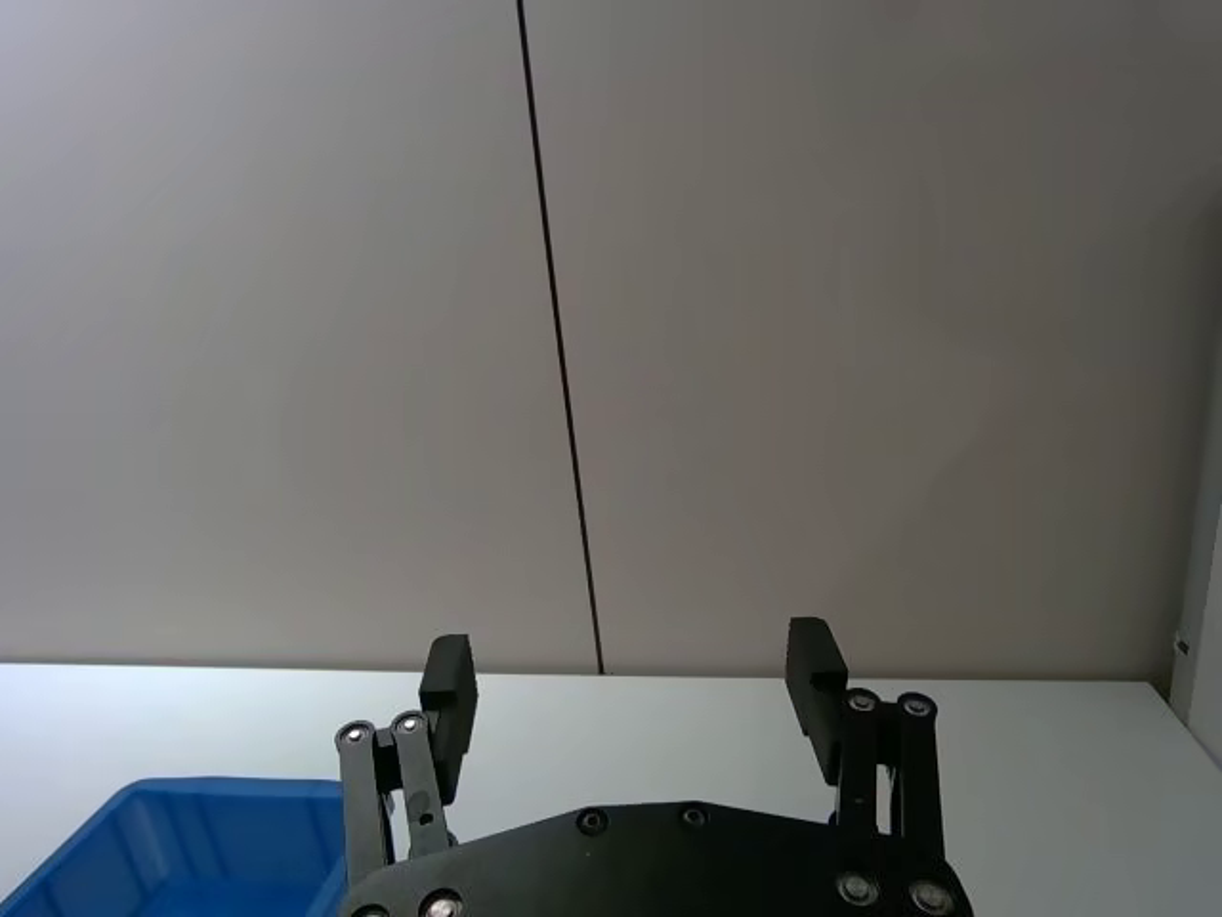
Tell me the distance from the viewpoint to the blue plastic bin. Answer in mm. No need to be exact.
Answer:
About 459 millimetres
